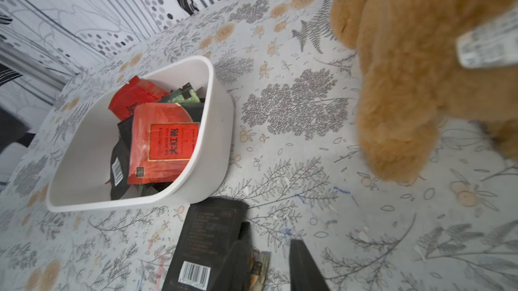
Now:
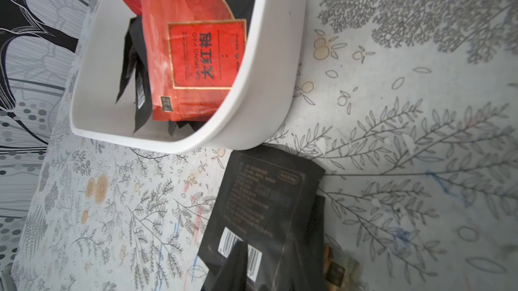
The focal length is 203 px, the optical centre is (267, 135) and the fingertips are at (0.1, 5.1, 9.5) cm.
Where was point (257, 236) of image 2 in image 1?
[207, 257]
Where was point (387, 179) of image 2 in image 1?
[279, 202]
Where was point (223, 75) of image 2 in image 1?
[183, 151]
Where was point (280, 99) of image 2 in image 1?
[220, 165]
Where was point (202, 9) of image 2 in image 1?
[174, 116]
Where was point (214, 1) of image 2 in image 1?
[181, 113]
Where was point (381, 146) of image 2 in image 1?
[275, 185]
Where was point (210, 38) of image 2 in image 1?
[177, 131]
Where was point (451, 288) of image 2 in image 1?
[310, 252]
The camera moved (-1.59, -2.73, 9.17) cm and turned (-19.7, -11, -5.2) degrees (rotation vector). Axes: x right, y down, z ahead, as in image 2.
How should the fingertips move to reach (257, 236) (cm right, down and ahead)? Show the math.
Same point in image 1: (207, 257)
Lens distortion: small
With the camera's turn undone = (207, 257) rotated by (19.7, 11, 5.2) degrees = (246, 170)
Shift in y = 170 - 236 = -66 px
Pixels from centre = 170 - 135 = 35 px
Depth = (focal length * move down - pixels from centre * move ahead) / shift = (203 * (-2.73) - 35 * 9.17) / (-66) = (-554.19 - 320.95) / (-66) = -875.14 / (-66) = 13.3 cm
Right of the camera ~ -0.7 cm
Down from the camera ~ 6.2 cm
From the fingertips = (right, down, depth) - fingertips = (-0.7, 6.2, 13.3) - (0.1, 5.1, 9.5) = (-0.8, 1.1, 3.8) cm
Between the fingers? no
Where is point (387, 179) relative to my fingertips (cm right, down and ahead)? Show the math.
Same point in image 1: (279, 202)
Lens distortion: small
With the camera's turn undone = (279, 202) rotated by (19.7, 11, 5.2) degrees = (315, 133)
Shift in x = 315 - 387 = -72 px
Pixels from centre = 315 - 267 = 48 px
Depth = (focal length * move right - pixels from centre * move ahead) / shift = (203 * (-1.59) - 48 * 9.17) / (-72) = (-322.77 - 440.16) / (-72) = -762.93 / (-72) = 10.6 cm
Right of the camera ~ 6.3 cm
Down from the camera ~ 2.1 cm
From the fingertips = (right, down, depth) - fingertips = (6.3, 2.1, 10.6) - (0.1, 5.1, 9.5) = (6.2, -3.0, 1.1) cm
Between the fingers? no
